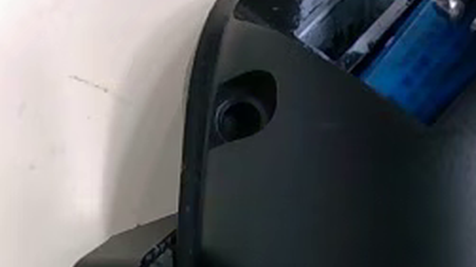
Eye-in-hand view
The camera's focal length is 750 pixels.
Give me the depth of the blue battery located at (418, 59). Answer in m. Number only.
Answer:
0.08
